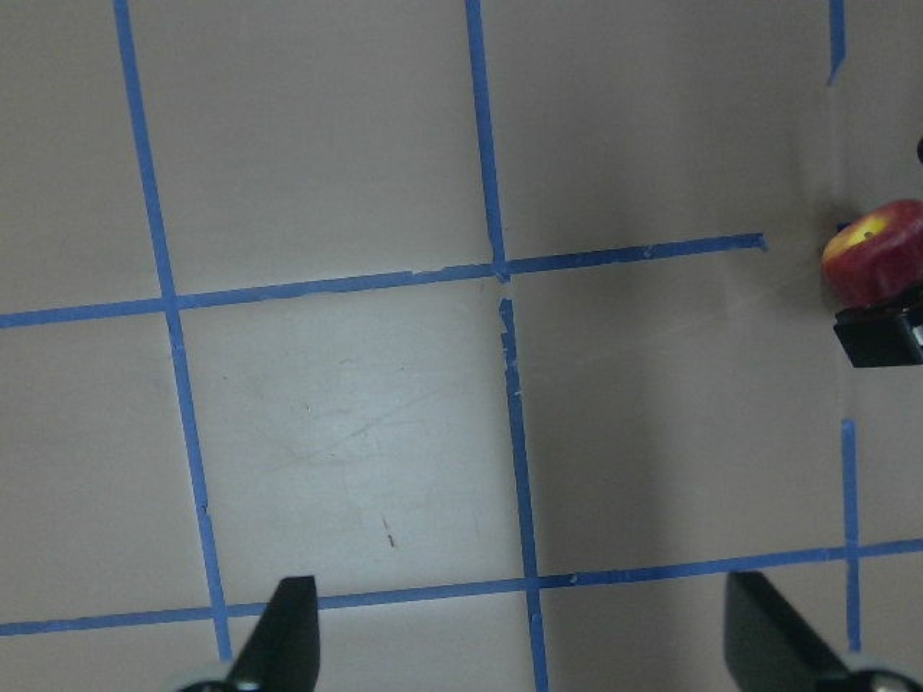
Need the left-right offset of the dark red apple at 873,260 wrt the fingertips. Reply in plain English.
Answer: Measured sideways from the fingers, the position of the dark red apple at 873,260 is 23.5 centimeters to the right.
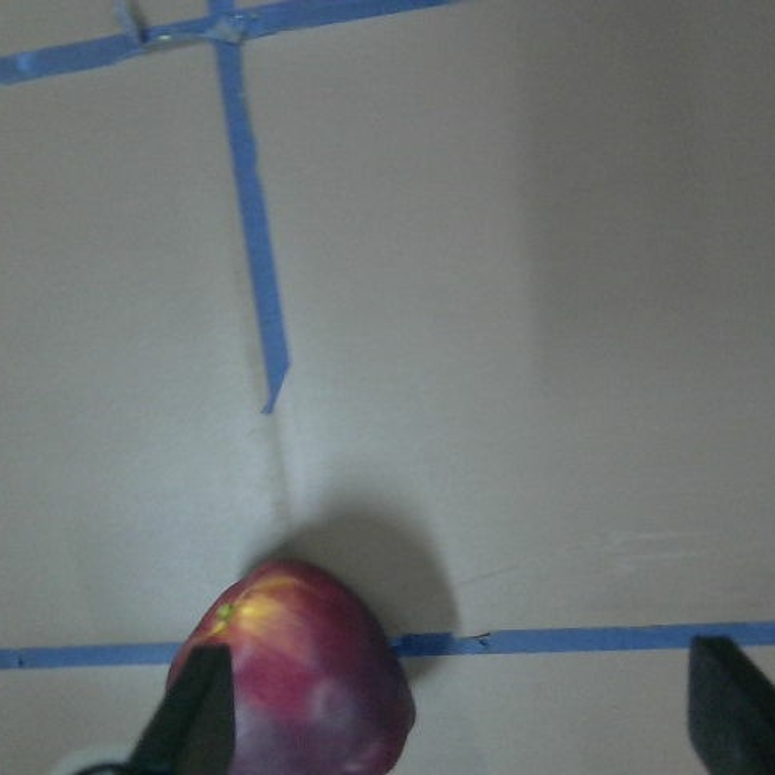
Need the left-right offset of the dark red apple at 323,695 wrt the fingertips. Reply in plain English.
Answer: Measured sideways from the fingers, the position of the dark red apple at 323,695 is 3.9 centimeters to the left.
